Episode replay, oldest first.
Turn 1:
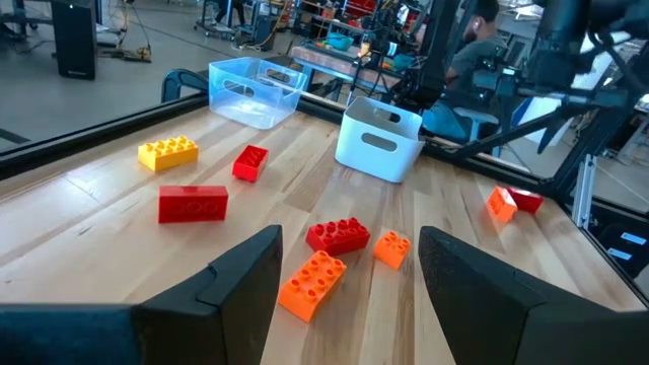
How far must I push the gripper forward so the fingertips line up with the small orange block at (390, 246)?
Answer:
Approximately 213 mm
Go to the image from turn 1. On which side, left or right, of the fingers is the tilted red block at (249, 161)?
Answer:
Left
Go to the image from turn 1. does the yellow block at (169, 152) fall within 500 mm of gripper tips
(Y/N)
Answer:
Y
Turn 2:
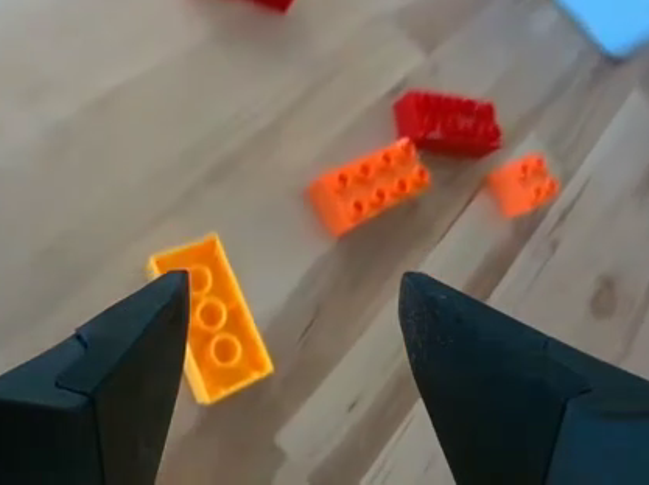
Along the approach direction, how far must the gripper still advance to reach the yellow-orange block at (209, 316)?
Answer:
Approximately 93 mm
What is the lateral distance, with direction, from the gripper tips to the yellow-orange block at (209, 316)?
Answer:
31 mm left
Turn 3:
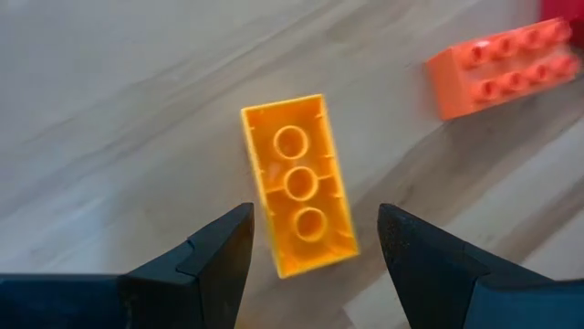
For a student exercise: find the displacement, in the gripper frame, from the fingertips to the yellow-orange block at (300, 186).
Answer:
8 mm left, 8 mm up, 11 mm forward
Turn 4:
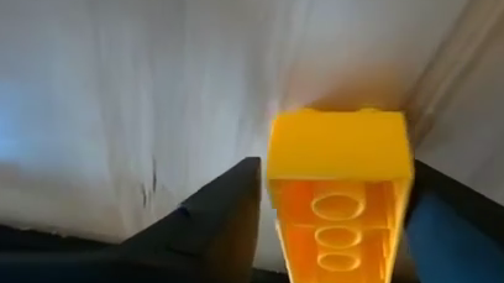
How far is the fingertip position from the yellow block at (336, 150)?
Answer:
Approximately 20 mm
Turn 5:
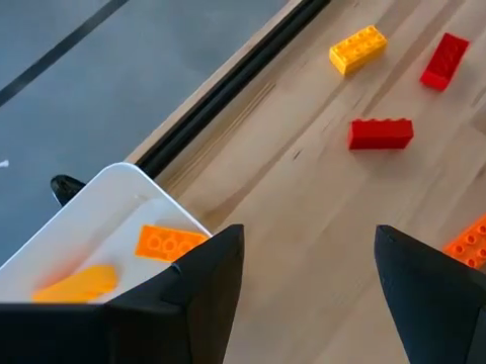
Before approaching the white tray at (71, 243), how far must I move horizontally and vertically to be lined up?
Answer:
216 mm left, 104 mm down
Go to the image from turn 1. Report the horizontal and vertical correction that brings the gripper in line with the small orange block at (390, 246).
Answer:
58 mm right, 127 mm down
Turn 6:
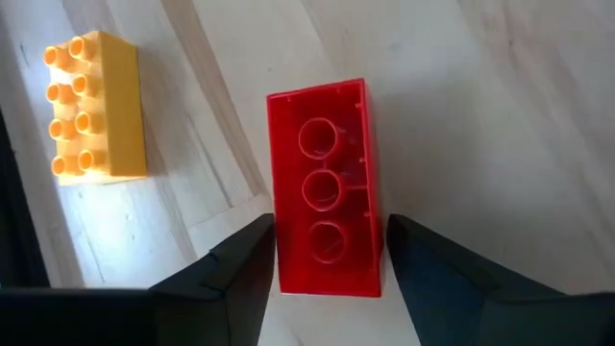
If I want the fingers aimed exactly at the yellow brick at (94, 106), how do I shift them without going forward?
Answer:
101 mm left, 39 mm up
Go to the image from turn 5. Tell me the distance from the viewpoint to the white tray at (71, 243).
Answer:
Approximately 312 mm
